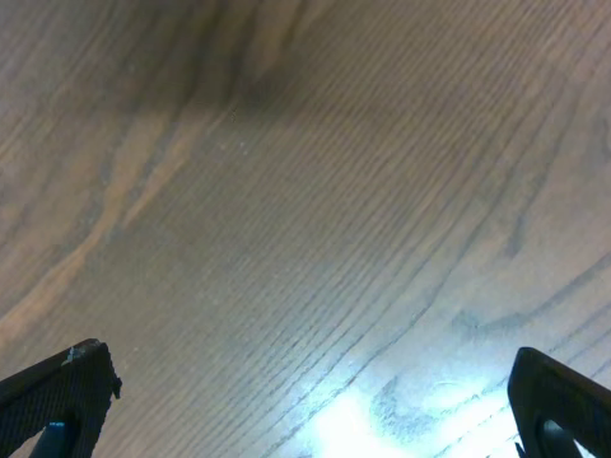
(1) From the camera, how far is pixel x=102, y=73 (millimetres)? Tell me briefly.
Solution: From the lens, pixel x=102, y=73 is about 243 millimetres away.
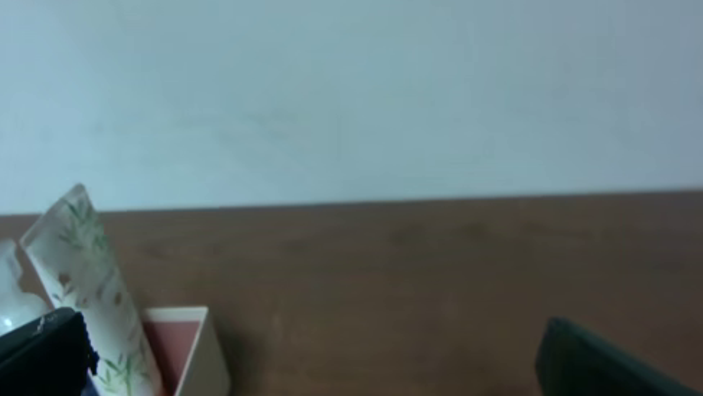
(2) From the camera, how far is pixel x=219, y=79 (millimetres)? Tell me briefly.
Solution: From the lens, pixel x=219, y=79 is about 595 millimetres away.
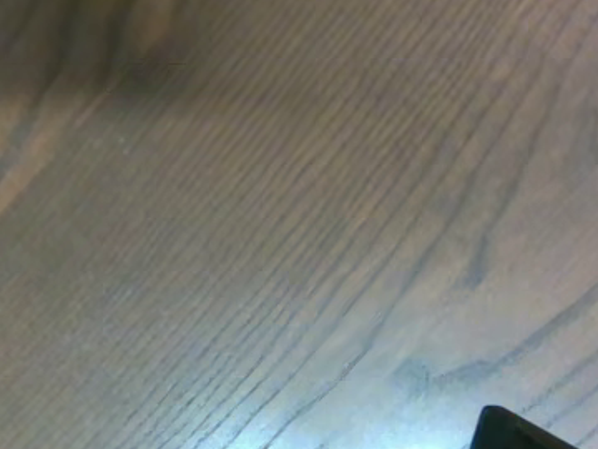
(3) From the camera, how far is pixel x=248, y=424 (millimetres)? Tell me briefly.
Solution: From the lens, pixel x=248, y=424 is about 245 millimetres away.
